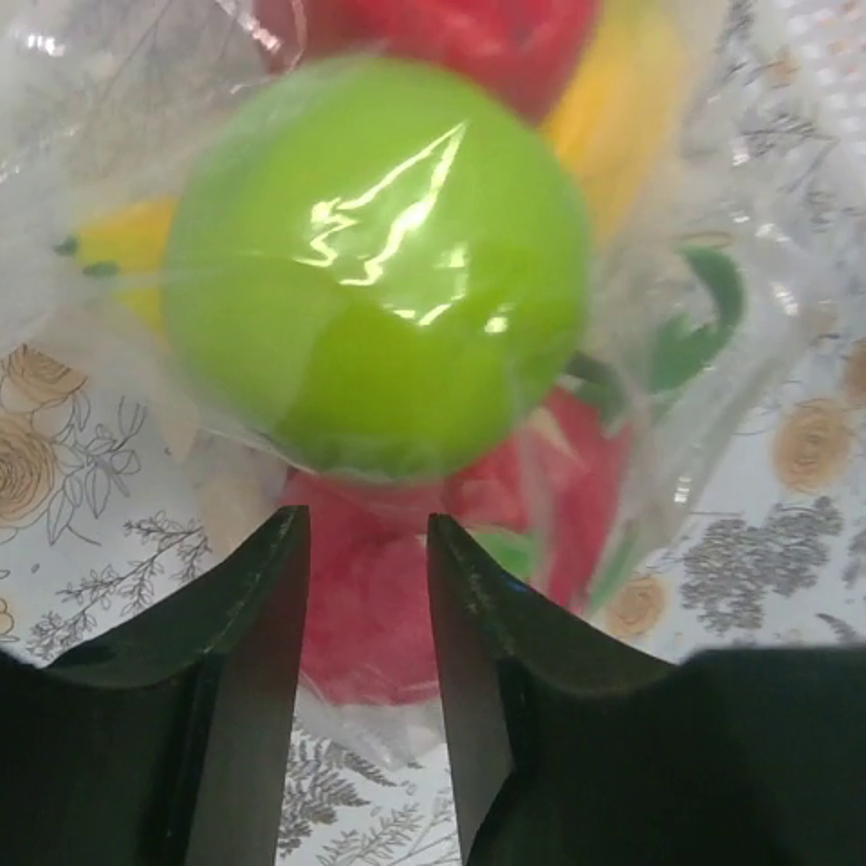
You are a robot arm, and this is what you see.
If the robot picked up the red pepper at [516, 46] and carried it over to the green apple, would it move up or down in the image?
down

in the photo, which way should the gripper shift sideways to get in line with the red pepper?
right

which direction does the red pepper need to be dragged to reach the green apple, right or left?
left

